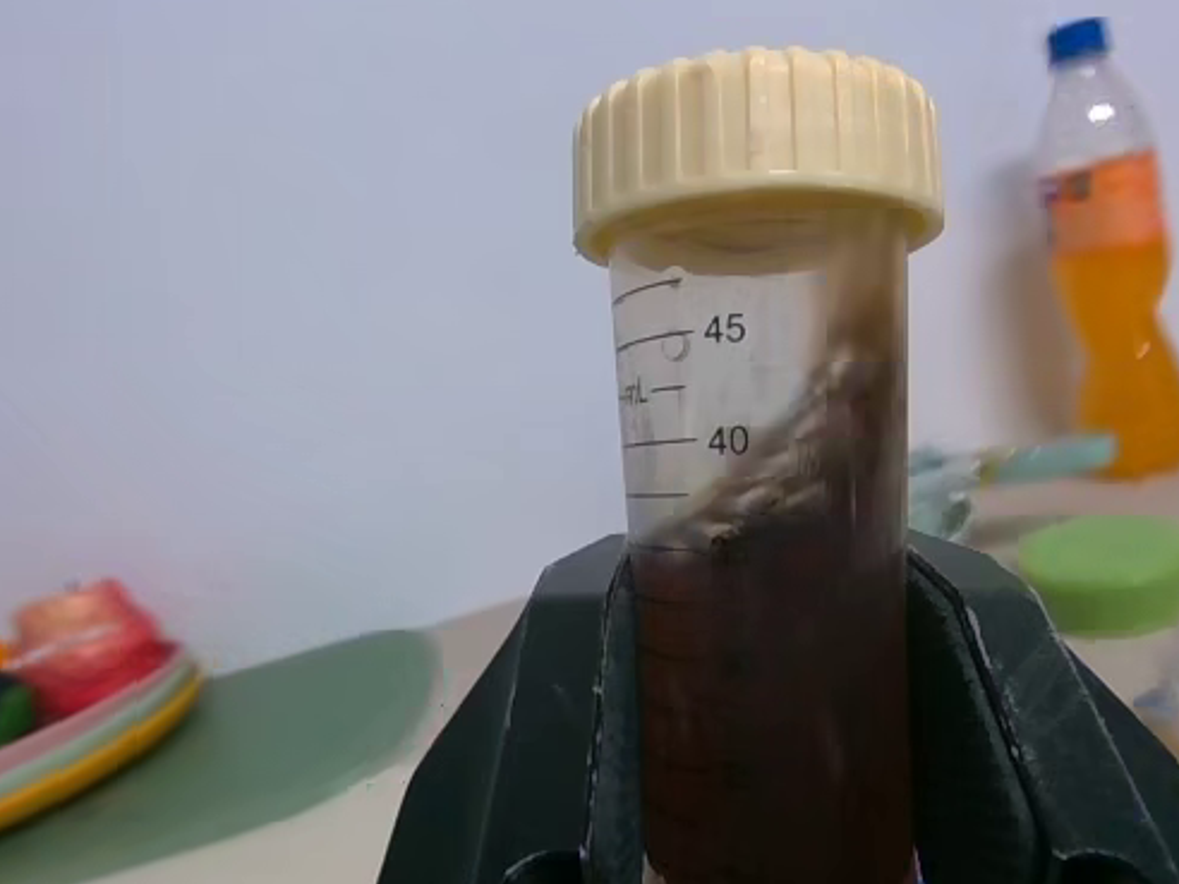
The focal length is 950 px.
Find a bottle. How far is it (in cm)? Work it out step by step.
Location: (1096, 164)
Edges: (1077, 23), (1140, 474)
Size in the image = sqrt((1140 - 1077)**2 + (474 - 23)**2) = 455 px
True size ~ 24.9 cm
Depth = focal length * true size / size in the image = 950 * 24.9 / 455 = 52.0 cm
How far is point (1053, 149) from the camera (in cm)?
52.4
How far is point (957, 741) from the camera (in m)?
0.070
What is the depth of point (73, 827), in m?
0.442
